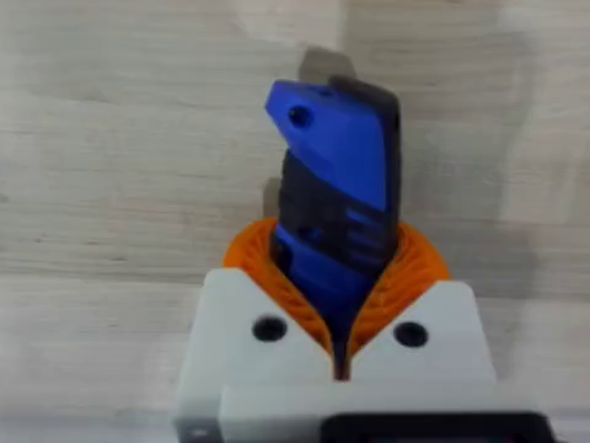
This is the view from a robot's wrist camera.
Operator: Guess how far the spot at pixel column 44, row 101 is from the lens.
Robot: I'd estimate 7.9 inches.
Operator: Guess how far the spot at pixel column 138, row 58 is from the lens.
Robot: I'd estimate 7.4 inches.
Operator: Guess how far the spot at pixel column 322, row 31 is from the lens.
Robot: I'd estimate 7.1 inches.
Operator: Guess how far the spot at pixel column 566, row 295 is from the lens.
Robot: I'd estimate 9.3 inches.
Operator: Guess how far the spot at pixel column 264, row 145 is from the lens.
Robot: I'd estimate 8.0 inches.
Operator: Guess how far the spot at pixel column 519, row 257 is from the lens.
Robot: I'd estimate 8.9 inches.
